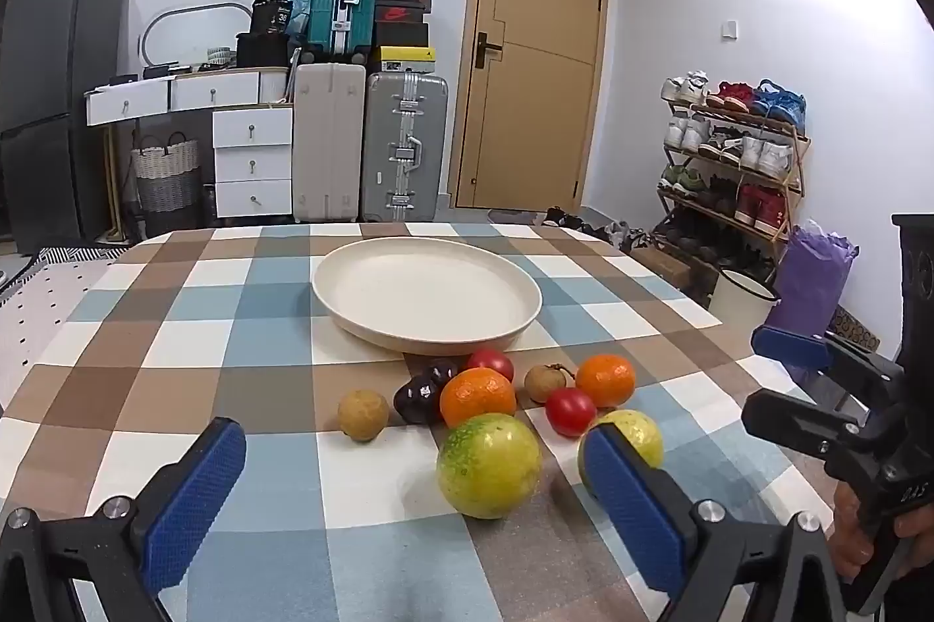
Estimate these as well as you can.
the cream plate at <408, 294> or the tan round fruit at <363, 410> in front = tan round fruit
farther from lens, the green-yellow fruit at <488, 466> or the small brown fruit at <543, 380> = small brown fruit
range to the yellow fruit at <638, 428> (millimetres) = 219
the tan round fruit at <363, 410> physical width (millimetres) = 35
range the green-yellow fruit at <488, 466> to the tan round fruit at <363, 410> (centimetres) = 10
